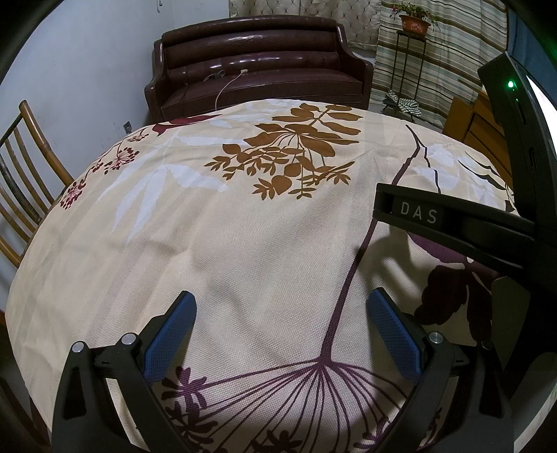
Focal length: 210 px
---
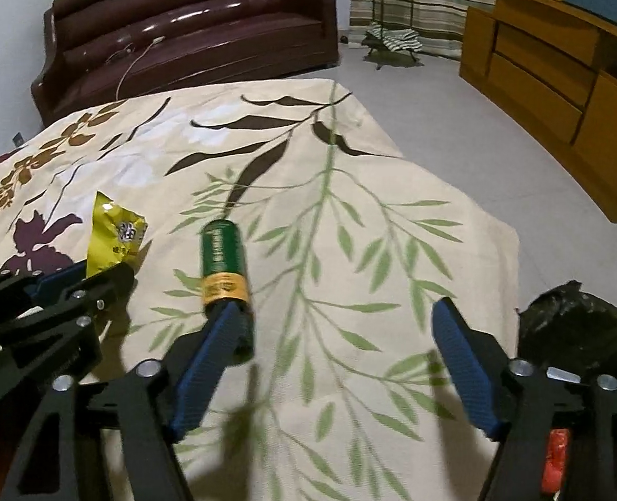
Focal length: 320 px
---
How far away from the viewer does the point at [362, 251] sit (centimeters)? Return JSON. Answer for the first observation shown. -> {"value_cm": 12.8}
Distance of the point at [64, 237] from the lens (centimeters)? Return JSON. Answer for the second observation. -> {"value_cm": 20.6}
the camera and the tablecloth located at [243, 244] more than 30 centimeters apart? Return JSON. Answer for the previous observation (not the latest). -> {"value": false}
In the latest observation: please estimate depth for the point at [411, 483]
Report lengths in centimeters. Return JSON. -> {"value_cm": 9.9}
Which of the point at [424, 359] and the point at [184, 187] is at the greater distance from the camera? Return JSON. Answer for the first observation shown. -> {"value": "point at [184, 187]"}
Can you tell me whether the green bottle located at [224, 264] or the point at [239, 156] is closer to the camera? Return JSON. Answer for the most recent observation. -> {"value": "green bottle located at [224, 264]"}
